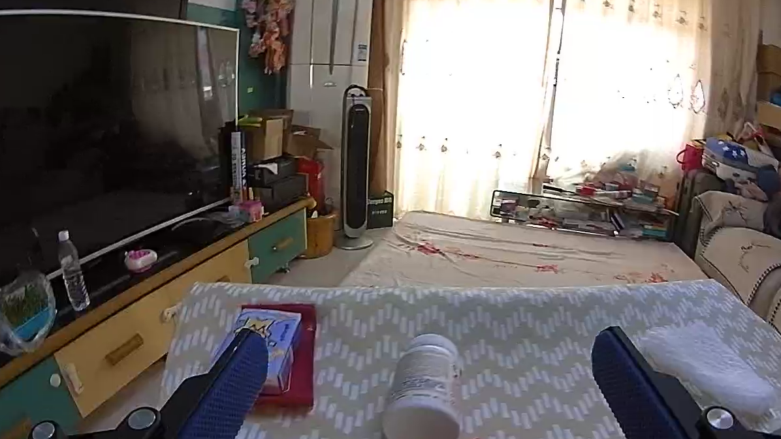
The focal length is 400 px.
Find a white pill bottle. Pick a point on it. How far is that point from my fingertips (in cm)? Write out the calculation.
Where the fingertips would meet: pixel (424, 329), depth: about 13.1 cm
White pill bottle: pixel (419, 422), depth: about 21.5 cm
Ahead = object depth - fingertip depth = 21.5 - 13.1 = 8.4 cm
Right of the fingertips: about -0.3 cm
Down from the fingertips: about 8.1 cm
Total distance = sqrt(ahead^2 + right^2 + down^2) = sqrt(8.4^2 + (-0.3)^2 + 8.1^2) = 11.7 cm
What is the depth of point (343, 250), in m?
2.324
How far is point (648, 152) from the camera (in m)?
2.517
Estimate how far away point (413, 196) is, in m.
2.948
